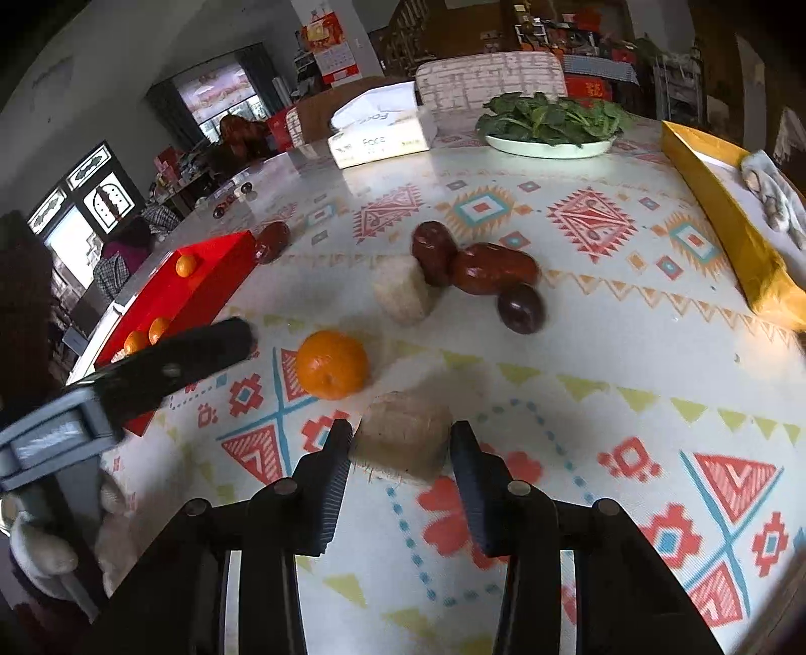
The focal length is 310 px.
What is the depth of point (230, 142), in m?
2.619
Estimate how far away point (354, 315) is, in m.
0.199
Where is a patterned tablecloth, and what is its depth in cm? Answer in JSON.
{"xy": [630, 383], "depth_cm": 11.5}
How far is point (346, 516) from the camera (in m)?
0.124
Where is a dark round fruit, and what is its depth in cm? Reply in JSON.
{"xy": [522, 309], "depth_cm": 13.4}
